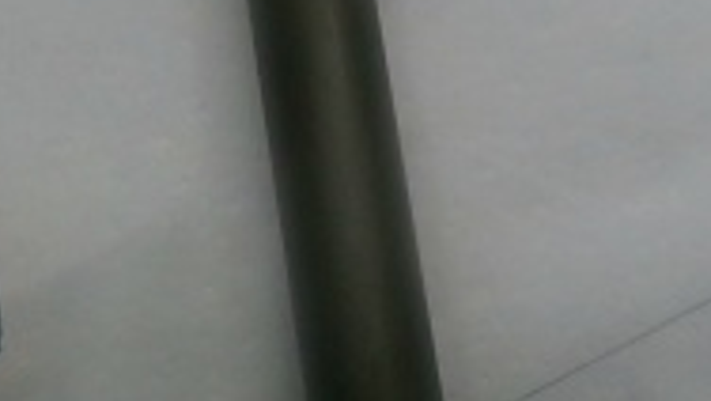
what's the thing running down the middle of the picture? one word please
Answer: rod
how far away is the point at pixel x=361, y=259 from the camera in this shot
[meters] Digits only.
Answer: 0.114
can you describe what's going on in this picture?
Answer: a dark, smooth rod or tube runs from the top edge to the bottom edge, tilted slightly, against a plain light grey surface. a thin dark line crosses the lower right corner, and a bit of something bluish just shows at the left edge. the picture is blurry and a bit dim.
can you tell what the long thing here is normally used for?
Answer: not for sure, since only a plain stretch of it is in view and both ends are cut off.
